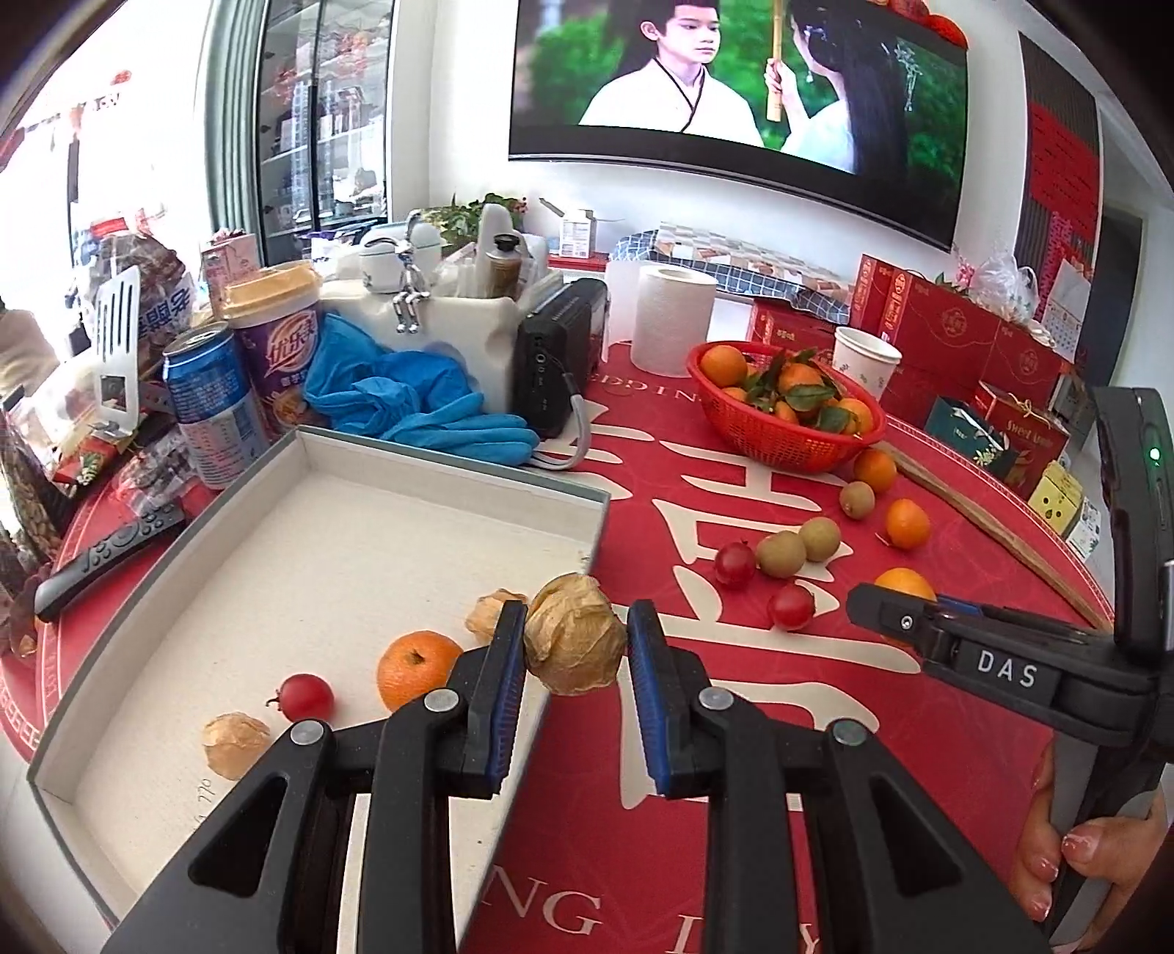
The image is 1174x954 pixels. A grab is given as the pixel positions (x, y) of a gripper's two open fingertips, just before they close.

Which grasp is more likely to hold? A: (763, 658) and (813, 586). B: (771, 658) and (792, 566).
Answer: A

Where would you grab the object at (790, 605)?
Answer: [[733, 613], [833, 616]]

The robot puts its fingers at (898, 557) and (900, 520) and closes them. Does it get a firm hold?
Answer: Yes

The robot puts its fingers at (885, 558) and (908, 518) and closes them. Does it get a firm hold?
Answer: Yes

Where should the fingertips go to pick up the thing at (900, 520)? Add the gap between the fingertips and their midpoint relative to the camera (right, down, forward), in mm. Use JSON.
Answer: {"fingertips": [[877, 512], [923, 561]], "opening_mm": 50, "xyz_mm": [223, 24, 251]}

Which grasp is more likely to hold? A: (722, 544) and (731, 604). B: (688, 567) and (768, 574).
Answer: A

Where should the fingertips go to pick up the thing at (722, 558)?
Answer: [[732, 617], [734, 536]]

